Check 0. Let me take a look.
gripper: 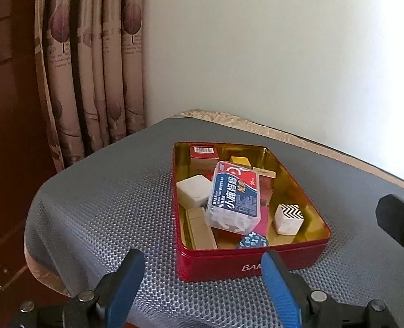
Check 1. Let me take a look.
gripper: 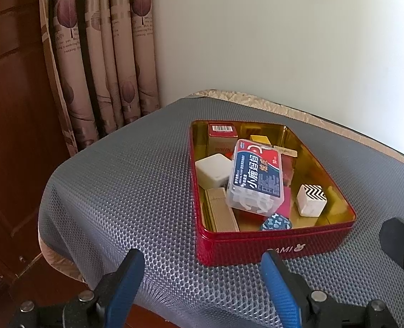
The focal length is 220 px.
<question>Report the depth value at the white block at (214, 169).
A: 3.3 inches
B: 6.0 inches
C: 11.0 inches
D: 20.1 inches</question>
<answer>C: 11.0 inches</answer>
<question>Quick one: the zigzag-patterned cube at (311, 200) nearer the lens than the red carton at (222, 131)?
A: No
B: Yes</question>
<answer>B: Yes</answer>
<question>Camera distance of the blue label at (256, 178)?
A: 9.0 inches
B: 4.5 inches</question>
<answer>A: 9.0 inches</answer>
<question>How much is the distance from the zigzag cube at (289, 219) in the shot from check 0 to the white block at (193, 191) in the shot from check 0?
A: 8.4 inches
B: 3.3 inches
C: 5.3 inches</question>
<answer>C: 5.3 inches</answer>
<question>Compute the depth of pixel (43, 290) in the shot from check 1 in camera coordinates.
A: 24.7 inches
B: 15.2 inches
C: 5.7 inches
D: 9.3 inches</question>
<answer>A: 24.7 inches</answer>
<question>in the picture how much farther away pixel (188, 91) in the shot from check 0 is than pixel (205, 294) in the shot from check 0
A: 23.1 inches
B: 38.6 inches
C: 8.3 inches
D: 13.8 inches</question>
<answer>A: 23.1 inches</answer>
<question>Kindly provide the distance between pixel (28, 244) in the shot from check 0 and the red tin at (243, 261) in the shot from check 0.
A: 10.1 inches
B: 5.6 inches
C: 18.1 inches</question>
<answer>C: 18.1 inches</answer>
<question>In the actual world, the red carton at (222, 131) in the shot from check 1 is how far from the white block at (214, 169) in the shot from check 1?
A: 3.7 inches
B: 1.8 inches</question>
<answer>A: 3.7 inches</answer>
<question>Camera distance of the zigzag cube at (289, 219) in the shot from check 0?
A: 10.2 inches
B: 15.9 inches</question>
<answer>A: 10.2 inches</answer>
